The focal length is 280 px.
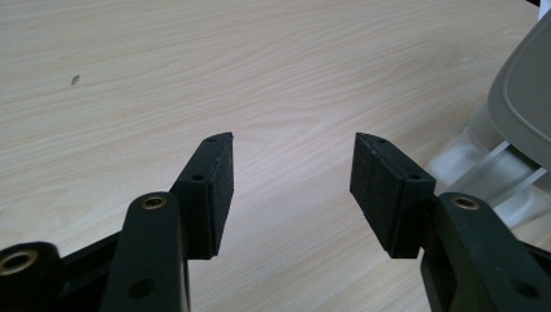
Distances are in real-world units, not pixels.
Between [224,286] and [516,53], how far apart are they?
19.6 cm

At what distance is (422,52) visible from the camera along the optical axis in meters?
0.358

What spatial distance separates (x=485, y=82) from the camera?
333 mm

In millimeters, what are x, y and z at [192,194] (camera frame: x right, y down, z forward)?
(-23, 11, 79)

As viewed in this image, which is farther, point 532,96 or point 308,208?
point 308,208

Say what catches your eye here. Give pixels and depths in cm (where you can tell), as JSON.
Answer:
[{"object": "grey lid", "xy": [520, 109], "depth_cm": 13.2}, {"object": "clear container", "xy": [482, 176]}]

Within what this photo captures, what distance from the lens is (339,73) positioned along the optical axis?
1.022ft

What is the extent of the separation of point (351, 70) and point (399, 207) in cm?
26.5

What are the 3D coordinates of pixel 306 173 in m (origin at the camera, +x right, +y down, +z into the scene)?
(0.026, 0.015, 0.229)

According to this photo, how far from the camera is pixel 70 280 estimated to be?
65 mm

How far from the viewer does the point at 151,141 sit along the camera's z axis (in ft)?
0.759

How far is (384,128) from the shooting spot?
0.268m

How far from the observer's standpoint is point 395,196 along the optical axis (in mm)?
82

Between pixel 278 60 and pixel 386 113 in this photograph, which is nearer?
pixel 386 113

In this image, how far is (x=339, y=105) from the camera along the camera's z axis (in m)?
0.280

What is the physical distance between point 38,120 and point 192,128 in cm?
12.6

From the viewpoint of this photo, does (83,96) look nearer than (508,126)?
No
